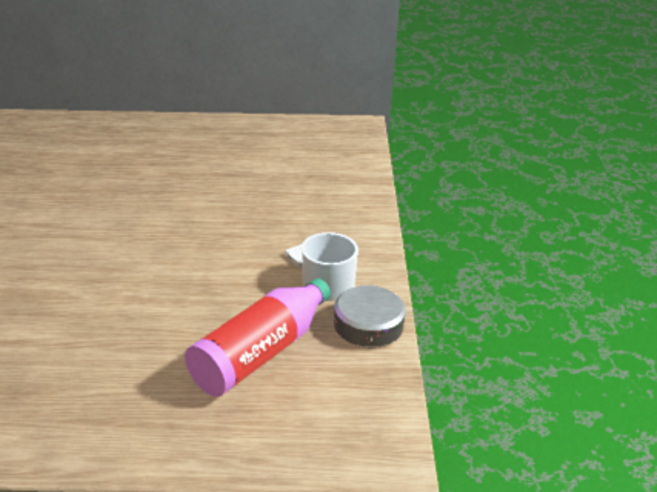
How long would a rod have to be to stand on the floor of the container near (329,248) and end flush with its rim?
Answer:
About 5.4 centimetres.
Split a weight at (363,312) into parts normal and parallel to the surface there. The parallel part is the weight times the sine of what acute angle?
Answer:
About 0 degrees.
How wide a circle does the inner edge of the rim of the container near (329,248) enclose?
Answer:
About 6.5 centimetres.
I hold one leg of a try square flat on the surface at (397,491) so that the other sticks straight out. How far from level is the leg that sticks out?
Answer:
About 88 degrees.
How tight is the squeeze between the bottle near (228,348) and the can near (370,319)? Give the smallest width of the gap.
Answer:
About 0.9 centimetres.
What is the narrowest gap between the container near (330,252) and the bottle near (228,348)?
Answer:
About 1.2 centimetres.
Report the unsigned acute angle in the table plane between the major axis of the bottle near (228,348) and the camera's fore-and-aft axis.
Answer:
About 38 degrees.
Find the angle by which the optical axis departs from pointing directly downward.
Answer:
About 55 degrees.
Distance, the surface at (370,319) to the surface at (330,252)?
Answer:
About 14.9 centimetres.
